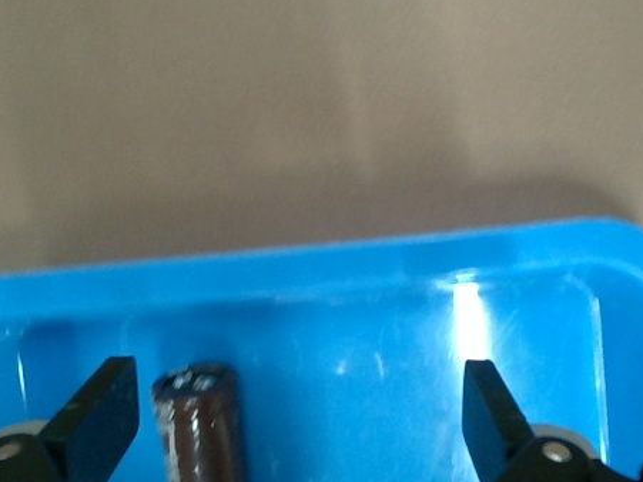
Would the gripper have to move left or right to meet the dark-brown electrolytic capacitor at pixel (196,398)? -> left
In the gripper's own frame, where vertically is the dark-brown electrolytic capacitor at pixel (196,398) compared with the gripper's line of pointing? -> down 11 mm
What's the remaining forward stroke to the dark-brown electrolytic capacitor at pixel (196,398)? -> 15 mm
